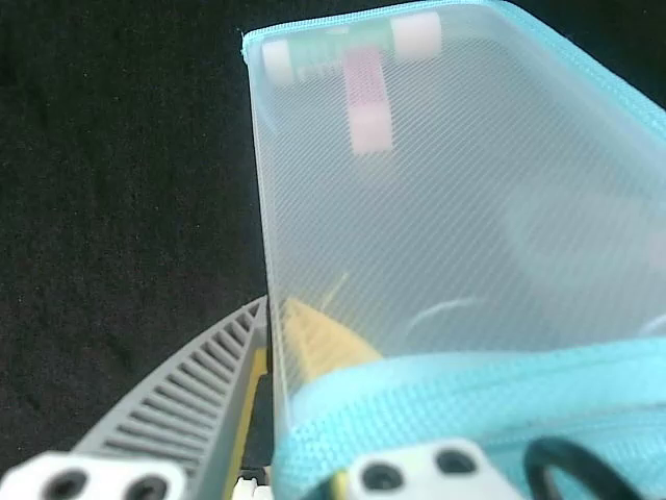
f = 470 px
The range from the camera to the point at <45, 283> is 24.6 cm.
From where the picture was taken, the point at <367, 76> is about 20.2 cm away.
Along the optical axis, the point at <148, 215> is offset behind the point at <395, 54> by 3.3 cm.
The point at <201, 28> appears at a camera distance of 21.3 cm.
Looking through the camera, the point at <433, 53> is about 20.4 cm away.
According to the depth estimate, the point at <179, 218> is 23.7 cm from the camera.
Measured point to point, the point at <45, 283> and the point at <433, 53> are 22.1 cm apart.
